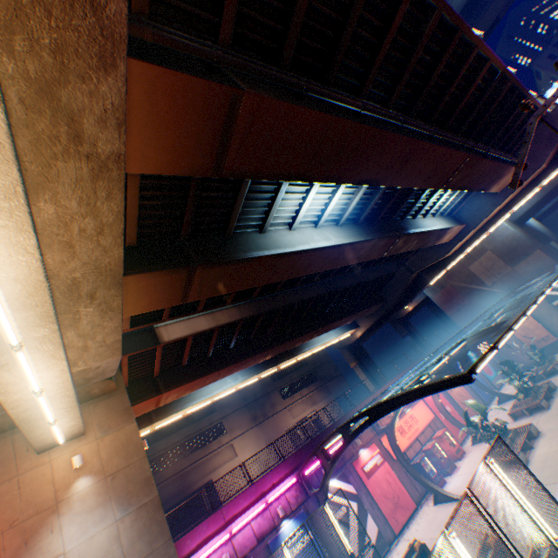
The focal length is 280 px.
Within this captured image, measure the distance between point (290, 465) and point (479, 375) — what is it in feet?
83.1

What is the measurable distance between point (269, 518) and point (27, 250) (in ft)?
58.1

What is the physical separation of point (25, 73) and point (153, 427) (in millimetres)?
23072

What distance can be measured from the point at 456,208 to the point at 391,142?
18.5m

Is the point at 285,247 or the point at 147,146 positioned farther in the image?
the point at 285,247

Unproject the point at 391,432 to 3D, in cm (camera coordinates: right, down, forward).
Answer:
(787, 1075, 1959)

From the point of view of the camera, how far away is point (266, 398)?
41.6 m

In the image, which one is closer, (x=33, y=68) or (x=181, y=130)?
(x=33, y=68)

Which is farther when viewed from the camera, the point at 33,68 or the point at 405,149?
the point at 405,149

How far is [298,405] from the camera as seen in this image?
1694 inches

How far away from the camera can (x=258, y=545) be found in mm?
14406

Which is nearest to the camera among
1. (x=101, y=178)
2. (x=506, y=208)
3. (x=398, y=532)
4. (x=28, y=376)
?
(x=101, y=178)

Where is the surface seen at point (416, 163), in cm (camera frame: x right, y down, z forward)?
(600, -505, 1220)

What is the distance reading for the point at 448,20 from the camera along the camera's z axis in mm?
9336

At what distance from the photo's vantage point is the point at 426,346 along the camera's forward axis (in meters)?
45.5

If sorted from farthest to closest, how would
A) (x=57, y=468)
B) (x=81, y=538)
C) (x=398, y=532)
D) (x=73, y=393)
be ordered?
(x=398, y=532), (x=57, y=468), (x=81, y=538), (x=73, y=393)

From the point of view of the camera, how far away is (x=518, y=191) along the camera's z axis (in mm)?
22719

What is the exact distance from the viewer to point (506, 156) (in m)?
20.6

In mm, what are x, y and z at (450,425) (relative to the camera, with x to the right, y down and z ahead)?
(14929, 12802, 24312)

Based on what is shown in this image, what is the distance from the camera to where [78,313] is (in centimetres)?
706

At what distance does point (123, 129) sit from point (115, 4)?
1.53 m

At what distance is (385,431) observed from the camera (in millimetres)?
19922

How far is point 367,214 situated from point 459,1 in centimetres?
2753
